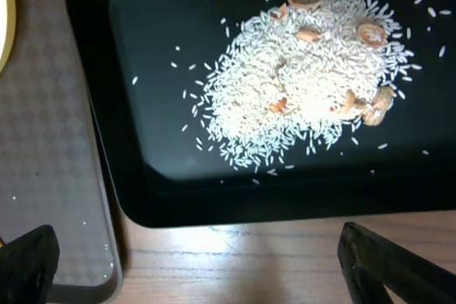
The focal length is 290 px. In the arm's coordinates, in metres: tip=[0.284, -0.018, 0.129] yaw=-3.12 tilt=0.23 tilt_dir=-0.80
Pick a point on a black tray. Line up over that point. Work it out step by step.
Black tray: pixel (131, 24)
Where the gripper would land: (221, 144)
Gap right in the image ≈ -0.069 m
Gap up in the image ≈ 0.091 m
Image right, in the arm's axes = (cos(yaw), sin(yaw)) = (cos(-3.12), sin(-3.12)) = (-1.000, -0.022)
Image up, in the arm's axes = (-sin(yaw), cos(yaw)) = (0.022, -1.000)
Move = gap right × image right + gap up × image up = -0.069 × (-1.000, -0.022) + 0.091 × (0.022, -1.000) = (0.071, -0.089) m
Goal = tip + move = (0.284, -0.018) + (0.071, -0.089) = (0.355, -0.107) m
Distance to move = √(0.071² + (-0.089)²) = 0.114 m
Lined up before the move (within 0.02 m)? 0.114 ≥ 0.02, so no
